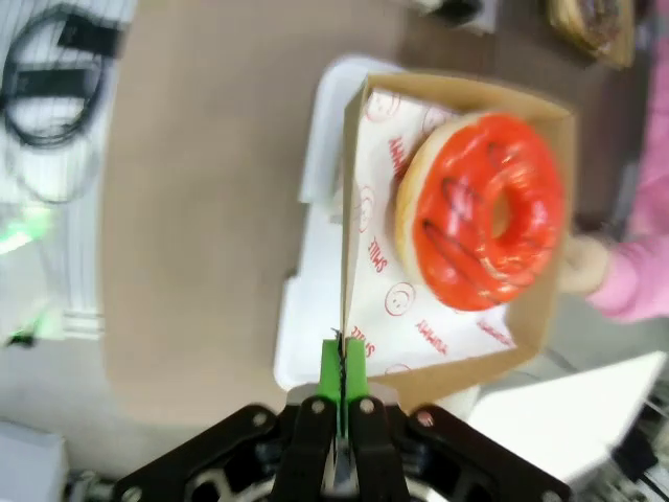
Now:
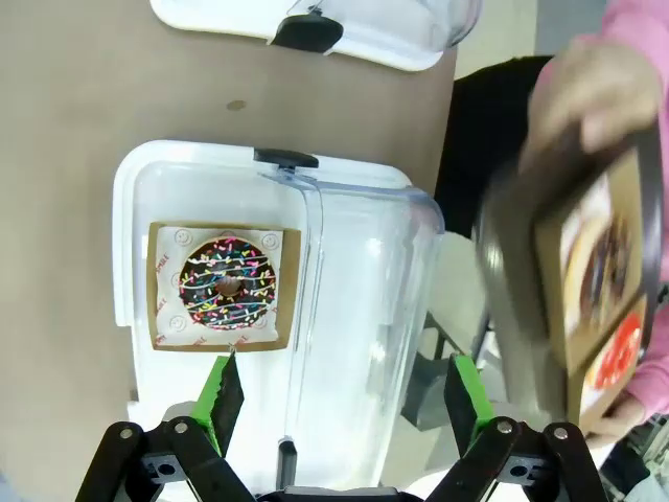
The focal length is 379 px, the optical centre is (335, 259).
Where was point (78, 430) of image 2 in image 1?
[221, 315]
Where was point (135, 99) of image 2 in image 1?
[329, 34]
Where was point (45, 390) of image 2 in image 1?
[199, 272]
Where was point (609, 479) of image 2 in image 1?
[622, 471]
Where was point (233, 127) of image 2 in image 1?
[397, 65]
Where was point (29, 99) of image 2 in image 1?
[237, 17]
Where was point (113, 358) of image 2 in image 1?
[279, 238]
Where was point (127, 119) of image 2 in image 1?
[322, 46]
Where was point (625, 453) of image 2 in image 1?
[638, 445]
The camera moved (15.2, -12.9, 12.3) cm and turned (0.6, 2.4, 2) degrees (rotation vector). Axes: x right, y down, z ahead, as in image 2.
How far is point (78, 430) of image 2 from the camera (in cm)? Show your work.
In image 1: (221, 315)
Lens distortion: too large to triangulate
Depth by eye ~ 36.7 cm
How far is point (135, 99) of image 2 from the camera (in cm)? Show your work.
In image 1: (329, 34)
Lens distortion: too large to triangulate
Depth by eye ~ 29.8 cm
